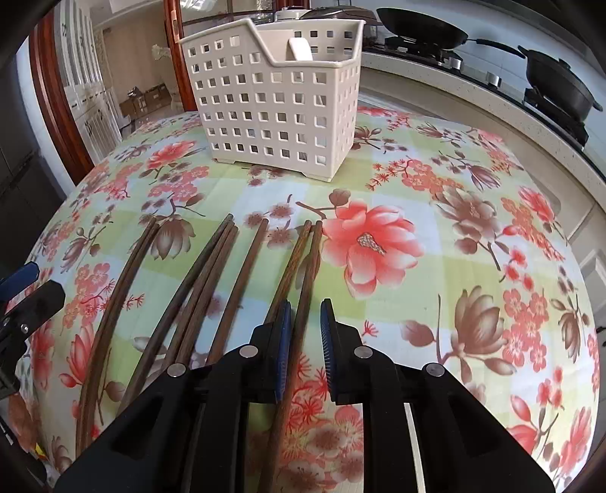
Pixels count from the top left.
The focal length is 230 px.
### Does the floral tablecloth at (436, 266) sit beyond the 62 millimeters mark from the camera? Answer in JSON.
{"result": true}

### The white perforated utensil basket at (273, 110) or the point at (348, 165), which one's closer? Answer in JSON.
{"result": "white perforated utensil basket at (273, 110)"}

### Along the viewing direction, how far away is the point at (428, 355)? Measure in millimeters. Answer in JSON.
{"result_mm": 112}

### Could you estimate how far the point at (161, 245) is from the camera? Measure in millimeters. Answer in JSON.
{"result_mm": 169}

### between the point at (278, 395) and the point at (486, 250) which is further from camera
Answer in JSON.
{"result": "point at (486, 250)"}

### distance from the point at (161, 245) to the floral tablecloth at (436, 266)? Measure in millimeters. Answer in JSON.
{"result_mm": 214}

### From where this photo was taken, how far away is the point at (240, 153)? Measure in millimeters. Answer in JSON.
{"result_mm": 216}

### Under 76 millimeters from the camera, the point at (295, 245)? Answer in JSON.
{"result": false}

